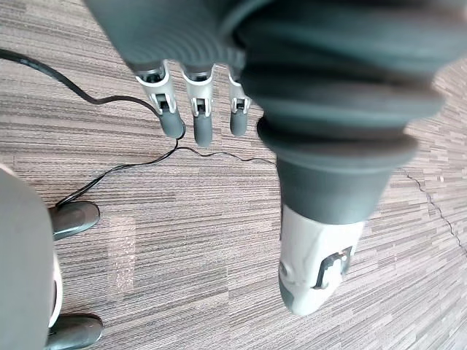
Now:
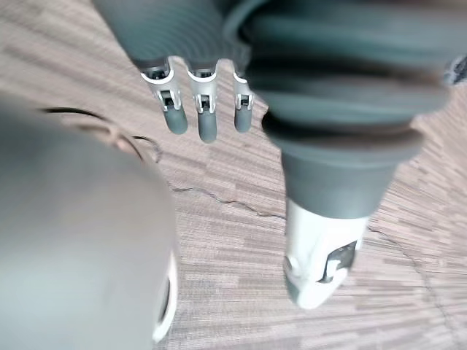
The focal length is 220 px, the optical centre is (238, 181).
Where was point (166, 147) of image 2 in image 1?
hidden
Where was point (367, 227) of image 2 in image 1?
hidden
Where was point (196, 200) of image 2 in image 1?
[214, 157]
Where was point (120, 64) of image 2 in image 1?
hidden
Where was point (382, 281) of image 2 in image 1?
[388, 199]
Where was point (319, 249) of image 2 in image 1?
on the gripper
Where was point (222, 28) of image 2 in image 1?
on the gripper
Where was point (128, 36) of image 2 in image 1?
on the gripper
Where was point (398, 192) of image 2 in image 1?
hidden
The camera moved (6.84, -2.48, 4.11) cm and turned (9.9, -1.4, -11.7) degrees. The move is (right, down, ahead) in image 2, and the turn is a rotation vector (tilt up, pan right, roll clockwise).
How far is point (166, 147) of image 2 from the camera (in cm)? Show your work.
Same point in image 1: hidden, so can't triangulate
Estimated depth ≈ 60.6 cm
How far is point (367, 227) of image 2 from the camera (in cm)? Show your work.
Same point in image 1: hidden, so can't triangulate
Estimated depth ≈ 103.5 cm
